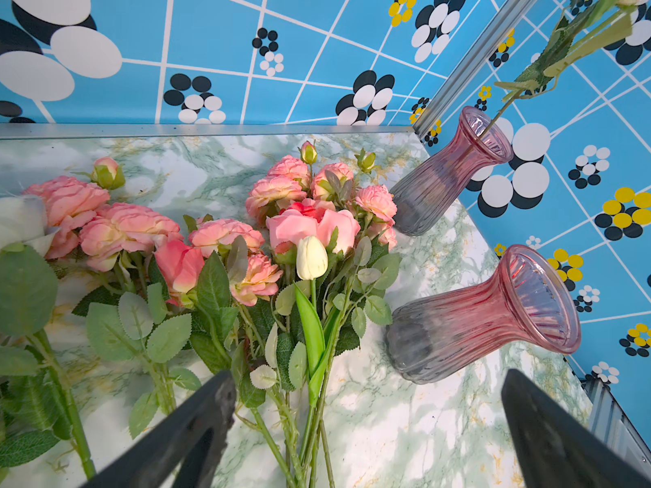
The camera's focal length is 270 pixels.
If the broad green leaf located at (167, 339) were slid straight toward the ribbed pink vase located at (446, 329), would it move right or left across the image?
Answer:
right
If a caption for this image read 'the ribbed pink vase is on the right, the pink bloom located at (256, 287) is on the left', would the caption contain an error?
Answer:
no
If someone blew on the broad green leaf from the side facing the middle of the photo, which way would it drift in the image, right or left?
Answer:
left
